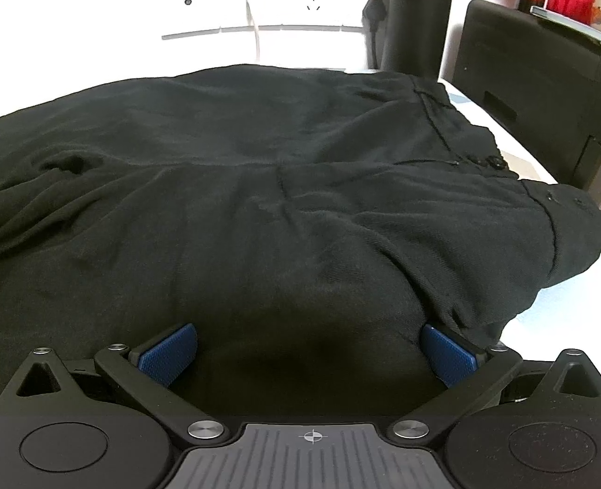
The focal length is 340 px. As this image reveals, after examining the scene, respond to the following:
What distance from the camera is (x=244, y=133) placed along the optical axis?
25.7 centimetres

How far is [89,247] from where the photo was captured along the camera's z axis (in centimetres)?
15.8

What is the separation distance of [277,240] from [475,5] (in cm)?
45.4

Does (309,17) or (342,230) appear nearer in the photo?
(342,230)

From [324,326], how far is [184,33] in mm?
445

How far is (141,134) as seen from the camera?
0.253 meters

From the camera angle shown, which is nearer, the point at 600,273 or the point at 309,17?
the point at 600,273

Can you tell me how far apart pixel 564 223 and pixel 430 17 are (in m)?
0.330

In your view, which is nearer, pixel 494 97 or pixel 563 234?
pixel 563 234

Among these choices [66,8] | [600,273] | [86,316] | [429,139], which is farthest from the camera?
[66,8]

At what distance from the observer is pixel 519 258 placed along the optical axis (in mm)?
135

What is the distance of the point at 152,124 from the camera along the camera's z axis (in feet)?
0.887

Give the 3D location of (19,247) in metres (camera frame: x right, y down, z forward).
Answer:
(-0.173, 0.003, 0.161)

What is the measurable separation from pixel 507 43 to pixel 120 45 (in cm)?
51.4

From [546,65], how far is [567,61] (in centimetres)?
3.2

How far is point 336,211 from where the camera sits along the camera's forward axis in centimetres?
17.7

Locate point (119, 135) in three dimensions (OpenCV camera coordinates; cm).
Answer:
(-15.8, -9.4, 26.0)

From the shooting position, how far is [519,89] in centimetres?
31.8

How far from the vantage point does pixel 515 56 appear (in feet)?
1.019

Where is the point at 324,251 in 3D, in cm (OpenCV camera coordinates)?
(1.0, 0.3, 15.5)

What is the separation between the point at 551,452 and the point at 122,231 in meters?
0.189

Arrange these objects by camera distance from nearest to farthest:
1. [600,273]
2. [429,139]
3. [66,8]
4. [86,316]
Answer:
[86,316] → [600,273] → [429,139] → [66,8]

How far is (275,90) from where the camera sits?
0.316m
